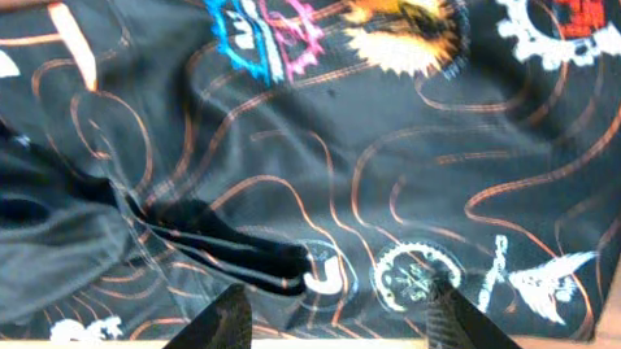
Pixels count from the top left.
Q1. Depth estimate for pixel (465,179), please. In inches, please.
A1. It's 6.5 inches away.

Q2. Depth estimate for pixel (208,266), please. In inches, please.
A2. It's 8.0 inches away.

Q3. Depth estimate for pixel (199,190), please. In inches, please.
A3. It's 7.6 inches away.

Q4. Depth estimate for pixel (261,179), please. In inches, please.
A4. It's 7.3 inches away.

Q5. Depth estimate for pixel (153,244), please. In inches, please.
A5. It's 8.1 inches away.

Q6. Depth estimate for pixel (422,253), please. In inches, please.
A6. It's 7.2 inches away.

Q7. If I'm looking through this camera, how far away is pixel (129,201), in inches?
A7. 7.8 inches, roughly.

